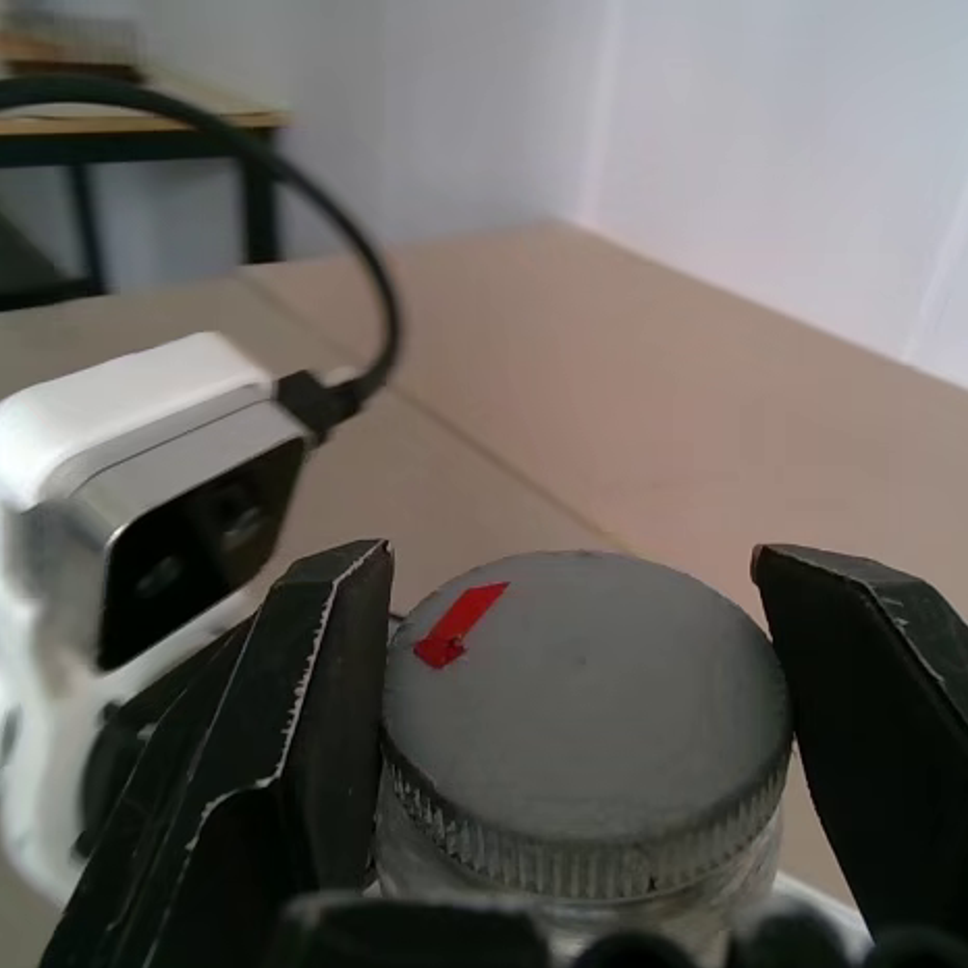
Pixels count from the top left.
Before I do anything, I need to know how wide the grey ribbed lid is. I need it in metres. Leave out the unit.
=> 0.042
Give the depth of the grey ribbed lid relative to the camera. I need it in metres. Leave out the unit.
=> 0.085
